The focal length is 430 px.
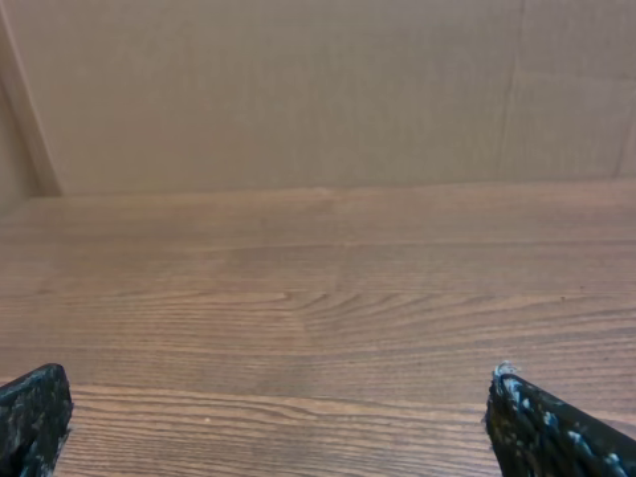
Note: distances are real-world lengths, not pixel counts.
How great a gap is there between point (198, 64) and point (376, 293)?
15.32 inches

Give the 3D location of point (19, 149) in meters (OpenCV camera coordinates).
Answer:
(-0.487, -0.146, 0.661)

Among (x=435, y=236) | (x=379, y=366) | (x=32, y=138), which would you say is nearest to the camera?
(x=379, y=366)

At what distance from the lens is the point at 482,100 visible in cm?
55.6

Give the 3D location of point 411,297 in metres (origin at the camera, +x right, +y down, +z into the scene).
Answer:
(0.083, 0.053, 0.395)

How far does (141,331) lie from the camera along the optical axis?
1.227 ft

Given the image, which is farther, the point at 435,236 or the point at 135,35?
the point at 135,35

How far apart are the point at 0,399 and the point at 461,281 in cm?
38.9

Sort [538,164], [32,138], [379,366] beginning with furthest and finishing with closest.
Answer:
[32,138], [538,164], [379,366]

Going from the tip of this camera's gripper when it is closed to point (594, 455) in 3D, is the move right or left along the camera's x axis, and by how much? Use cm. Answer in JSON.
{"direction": "right", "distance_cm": 5.0}

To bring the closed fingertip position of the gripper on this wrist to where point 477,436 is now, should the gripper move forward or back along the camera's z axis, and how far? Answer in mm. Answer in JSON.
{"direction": "forward", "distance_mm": 176}

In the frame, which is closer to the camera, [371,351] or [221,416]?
[221,416]

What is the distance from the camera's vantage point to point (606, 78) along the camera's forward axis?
53.5cm

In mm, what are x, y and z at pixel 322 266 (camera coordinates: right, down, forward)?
(4, 29, 448)

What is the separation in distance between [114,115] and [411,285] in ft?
1.59

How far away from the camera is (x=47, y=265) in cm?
48.7

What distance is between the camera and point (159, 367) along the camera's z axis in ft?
1.10

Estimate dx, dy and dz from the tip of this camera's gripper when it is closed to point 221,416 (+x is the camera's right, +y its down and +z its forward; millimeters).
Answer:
(-58, 89, 198)

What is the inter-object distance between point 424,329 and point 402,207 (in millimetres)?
226

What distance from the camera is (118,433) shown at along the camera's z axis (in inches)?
11.14

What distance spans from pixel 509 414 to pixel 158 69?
0.61 meters

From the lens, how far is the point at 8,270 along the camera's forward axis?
0.48 m

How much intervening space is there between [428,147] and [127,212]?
0.43 meters

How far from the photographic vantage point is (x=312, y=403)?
0.30m

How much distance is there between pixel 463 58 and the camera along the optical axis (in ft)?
1.76

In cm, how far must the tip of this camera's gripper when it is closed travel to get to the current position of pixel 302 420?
21.1

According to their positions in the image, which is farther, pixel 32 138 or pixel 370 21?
pixel 32 138
